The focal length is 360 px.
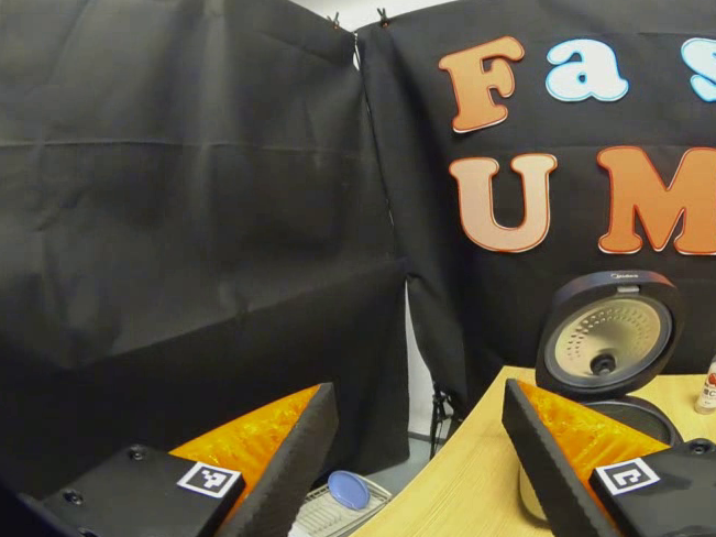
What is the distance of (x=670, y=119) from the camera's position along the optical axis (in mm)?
536

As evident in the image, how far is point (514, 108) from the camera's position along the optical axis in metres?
0.81

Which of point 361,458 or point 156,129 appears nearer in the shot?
point 156,129

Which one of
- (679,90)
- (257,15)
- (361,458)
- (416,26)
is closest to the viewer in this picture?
(679,90)

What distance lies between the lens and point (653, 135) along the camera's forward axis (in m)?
0.58

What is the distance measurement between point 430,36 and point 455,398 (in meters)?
1.52

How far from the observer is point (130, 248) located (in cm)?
52.7

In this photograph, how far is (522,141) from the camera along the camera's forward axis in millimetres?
822

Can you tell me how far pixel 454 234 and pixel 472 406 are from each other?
79.9 centimetres

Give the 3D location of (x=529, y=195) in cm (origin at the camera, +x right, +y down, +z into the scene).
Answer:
(46.3, -22.2, 84.9)

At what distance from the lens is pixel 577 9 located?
0.59m

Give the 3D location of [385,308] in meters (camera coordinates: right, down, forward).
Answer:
(0.084, 0.145, 1.099)

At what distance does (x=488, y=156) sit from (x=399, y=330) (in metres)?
0.70

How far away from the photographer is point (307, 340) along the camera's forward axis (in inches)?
33.16

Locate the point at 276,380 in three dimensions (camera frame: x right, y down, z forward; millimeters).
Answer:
(-195, 295, 768)

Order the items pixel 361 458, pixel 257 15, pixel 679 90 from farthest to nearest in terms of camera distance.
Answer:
pixel 361 458, pixel 257 15, pixel 679 90

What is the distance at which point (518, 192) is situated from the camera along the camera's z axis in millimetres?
869

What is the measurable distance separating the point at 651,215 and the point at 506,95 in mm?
555

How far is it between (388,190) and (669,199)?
0.86 m

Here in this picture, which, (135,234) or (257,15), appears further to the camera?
(257,15)

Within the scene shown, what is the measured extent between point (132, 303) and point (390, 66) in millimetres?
1111

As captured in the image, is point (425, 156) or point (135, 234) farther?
point (425, 156)

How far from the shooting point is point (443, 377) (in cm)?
125.8
